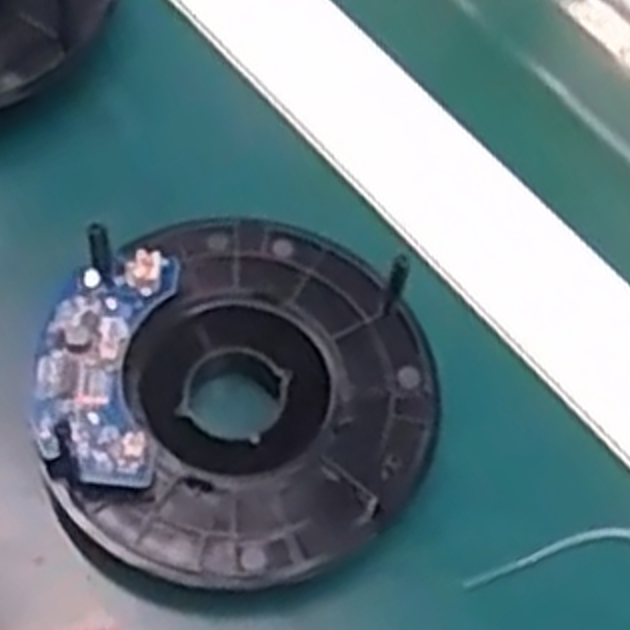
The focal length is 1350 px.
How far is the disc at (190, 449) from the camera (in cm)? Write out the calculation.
Opposite edges: (31, 404), (440, 404)
Actual span ≈ 10.5 cm
Span in pixels = 440 − 31 = 409 px
Distance from the camera = focal length × actual span / span in pixels = 1350 × 10.5 / 409 = 34.7 cm
